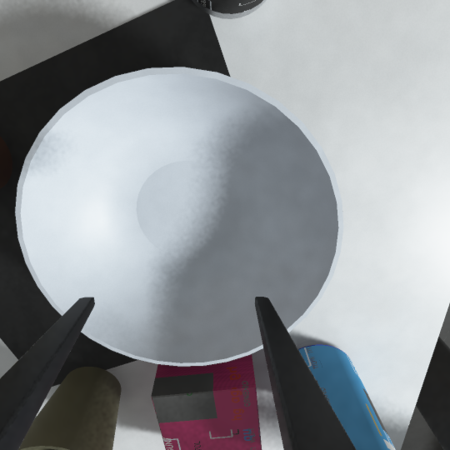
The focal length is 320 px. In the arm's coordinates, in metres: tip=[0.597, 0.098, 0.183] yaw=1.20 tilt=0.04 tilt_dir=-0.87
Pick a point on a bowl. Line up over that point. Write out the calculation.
Bowl: pixel (178, 214)
Going straight down, the gripper lands at: (193, 208)
Offset right in the image ≈ -0.011 m
Offset up in the image ≈ -0.005 m
Image right, in the arm's axes = (cos(yaw), sin(yaw)) = (cos(1.20), sin(1.20)) = (0.362, 0.932)
Image up, in the arm's axes = (-sin(yaw), cos(yaw)) = (-0.932, 0.362)
Move = offset right · image right + offset up · image up = -0.011 · (0.362, 0.932) + (-0.005) · (-0.932, 0.362) = (0.001, -0.012) m
New position = tip + move = (0.597, 0.098) + (0.001, -0.012) = (0.598, 0.086) m
Length of the move = √(0.001² + (-0.012)²) = 0.012 m
Already lined up (within 0.02 m)? 0.012 < 0.02, so yes
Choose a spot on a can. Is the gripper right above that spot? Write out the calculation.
Can: pixel (347, 397)
Going straight down, the gripper lands at: (193, 208)
Offset right in the image ≈ 0.118 m
Offset up in the image ≈ -0.133 m
Image right, in the arm's axes = (cos(yaw), sin(yaw)) = (cos(1.20), sin(1.20)) = (0.362, 0.932)
Image up, in the arm's axes = (-sin(yaw), cos(yaw)) = (-0.932, 0.362)
Move = offset right · image right + offset up · image up = 0.118 · (0.362, 0.932) + (-0.133) · (-0.932, 0.362) = (0.167, 0.062) m
New position = tip + move = (0.597, 0.098) + (0.167, 0.062) = (0.764, 0.160) m
Length of the move = √(0.167² + 0.062²) = 0.178 m
Lined up (within 0.02 m)? 0.178 ≥ 0.02, so no
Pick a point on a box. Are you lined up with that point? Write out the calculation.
Box: pixel (207, 406)
Going straight down, the gripper lands at: (193, 208)
Offset right in the image ≈ 0.012 m
Offset up in the image ≈ -0.149 m
Image right, in the arm's axes = (cos(yaw), sin(yaw)) = (cos(1.20), sin(1.20)) = (0.362, 0.932)
Image up, in the arm's axes = (-sin(yaw), cos(yaw)) = (-0.932, 0.362)
Move = offset right · image right + offset up · image up = 0.012 · (0.362, 0.932) + (-0.149) · (-0.932, 0.362) = (0.143, -0.043) m
New position = tip + move = (0.597, 0.098) + (0.143, -0.043) = (0.740, 0.055) m
Length of the move = √(0.143² + (-0.043)²) = 0.149 m
Lined up (within 0.02 m)? 0.149 ≥ 0.02, so no
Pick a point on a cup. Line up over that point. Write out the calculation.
Cup: pixel (77, 413)
Going straight down, the gripper lands at: (193, 208)
Offset right in the image ≈ -0.092 m
Offset up in the image ≈ -0.157 m
Image right, in the arm's axes = (cos(yaw), sin(yaw)) = (cos(1.20), sin(1.20)) = (0.362, 0.932)
Image up, in the arm's axes = (-sin(yaw), cos(yaw)) = (-0.932, 0.362)
Move = offset right · image right + offset up · image up = -0.092 · (0.362, 0.932) + (-0.157) · (-0.932, 0.362) = (0.113, -0.143) m
New position = tip + move = (0.597, 0.098) + (0.113, -0.143) = (0.710, -0.045) m
Length of the move = √(0.113² + (-0.143)²) = 0.182 m
Already lined up (within 0.02 m)? 0.182 ≥ 0.02, so no
